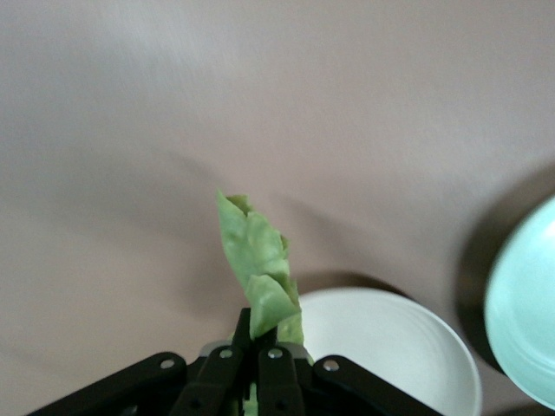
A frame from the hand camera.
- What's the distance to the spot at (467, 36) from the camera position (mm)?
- roughly 221 mm
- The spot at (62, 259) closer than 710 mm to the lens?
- yep
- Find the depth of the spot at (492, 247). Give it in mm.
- roughly 255 mm
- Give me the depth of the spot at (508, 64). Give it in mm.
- roughly 223 mm
